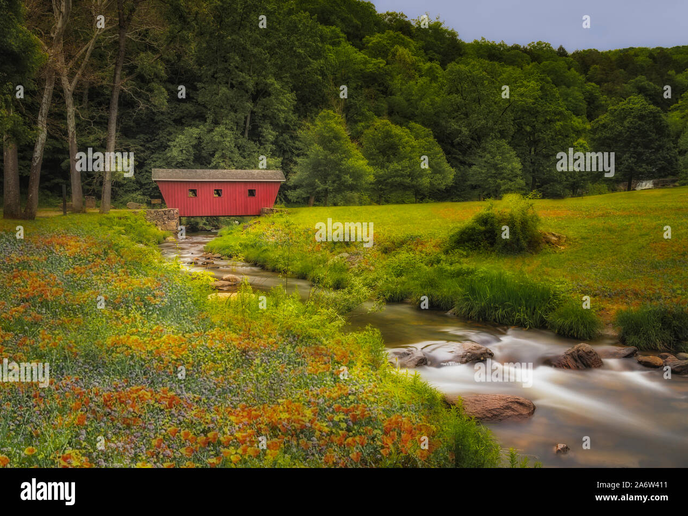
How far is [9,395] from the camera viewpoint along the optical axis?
628 cm

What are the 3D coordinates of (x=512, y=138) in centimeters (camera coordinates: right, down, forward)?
(1792, -1272, 5621)

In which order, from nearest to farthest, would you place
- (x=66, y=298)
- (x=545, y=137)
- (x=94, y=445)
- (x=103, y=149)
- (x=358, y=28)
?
(x=94, y=445), (x=66, y=298), (x=103, y=149), (x=545, y=137), (x=358, y=28)

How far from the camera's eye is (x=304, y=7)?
69.3m

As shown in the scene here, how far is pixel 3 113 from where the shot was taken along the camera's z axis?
15.5m

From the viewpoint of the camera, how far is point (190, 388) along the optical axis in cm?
687

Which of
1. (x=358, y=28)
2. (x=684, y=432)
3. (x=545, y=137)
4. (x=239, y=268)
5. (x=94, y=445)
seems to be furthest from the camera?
(x=358, y=28)

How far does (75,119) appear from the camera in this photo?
43.1 m

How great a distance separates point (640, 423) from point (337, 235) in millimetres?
17575

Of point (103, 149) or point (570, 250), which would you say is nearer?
point (570, 250)

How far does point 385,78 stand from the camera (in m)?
63.5

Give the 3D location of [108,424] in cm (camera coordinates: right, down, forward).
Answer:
(-256, 181, 573)

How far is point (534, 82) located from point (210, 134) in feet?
115

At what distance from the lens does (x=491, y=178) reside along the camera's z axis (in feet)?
164

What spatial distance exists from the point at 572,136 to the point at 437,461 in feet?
190

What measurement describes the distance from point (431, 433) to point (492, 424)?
1938 millimetres

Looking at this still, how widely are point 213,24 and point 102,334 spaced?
143ft

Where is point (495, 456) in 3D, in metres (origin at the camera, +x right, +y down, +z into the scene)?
(1.85, 2.44, 6.47)

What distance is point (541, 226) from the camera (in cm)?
2295

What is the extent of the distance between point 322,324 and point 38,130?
53.7 feet

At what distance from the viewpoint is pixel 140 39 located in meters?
39.7

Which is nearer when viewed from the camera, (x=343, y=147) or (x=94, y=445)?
(x=94, y=445)

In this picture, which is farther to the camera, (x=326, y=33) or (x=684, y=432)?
(x=326, y=33)
